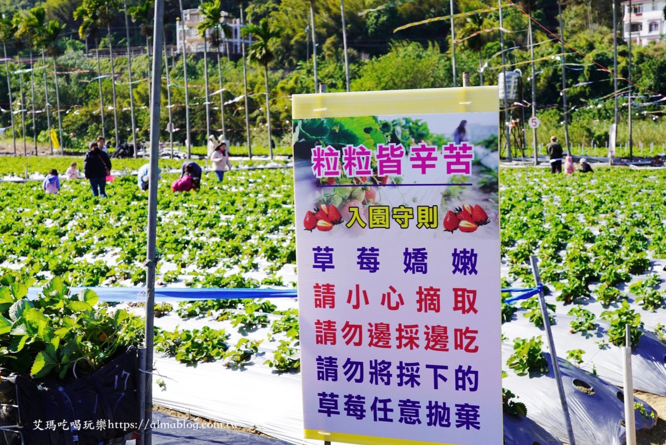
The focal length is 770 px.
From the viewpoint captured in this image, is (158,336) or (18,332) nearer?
(18,332)

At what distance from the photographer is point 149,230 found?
470cm

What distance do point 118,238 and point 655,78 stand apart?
50.6 metres

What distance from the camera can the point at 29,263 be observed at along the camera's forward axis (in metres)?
11.6

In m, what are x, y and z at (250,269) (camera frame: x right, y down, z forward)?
(-1.19, 0.67, 11.17)

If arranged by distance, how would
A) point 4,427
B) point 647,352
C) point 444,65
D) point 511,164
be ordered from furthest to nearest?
1. point 444,65
2. point 511,164
3. point 647,352
4. point 4,427

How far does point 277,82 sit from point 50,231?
5877 cm

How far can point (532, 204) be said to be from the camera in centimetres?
1704

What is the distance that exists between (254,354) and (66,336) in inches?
104

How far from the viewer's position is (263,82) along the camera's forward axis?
69.0 metres

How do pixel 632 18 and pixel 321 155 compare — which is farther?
pixel 632 18

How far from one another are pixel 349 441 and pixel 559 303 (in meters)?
4.90

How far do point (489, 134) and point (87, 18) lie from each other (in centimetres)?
5290

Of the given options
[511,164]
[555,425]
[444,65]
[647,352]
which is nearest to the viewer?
[555,425]

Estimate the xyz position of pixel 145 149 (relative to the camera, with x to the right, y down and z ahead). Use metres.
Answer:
(-14.73, -5.77, 60.78)

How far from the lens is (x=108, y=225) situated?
15.2 metres

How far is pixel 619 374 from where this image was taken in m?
7.23

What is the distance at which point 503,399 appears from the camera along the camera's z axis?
5.98m

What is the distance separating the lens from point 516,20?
72.6 m

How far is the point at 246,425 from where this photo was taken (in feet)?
19.6

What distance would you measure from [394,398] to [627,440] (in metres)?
1.65

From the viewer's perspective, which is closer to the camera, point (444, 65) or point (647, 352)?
point (647, 352)

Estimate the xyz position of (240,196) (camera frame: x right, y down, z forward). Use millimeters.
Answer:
(-2327, -639, 19316)
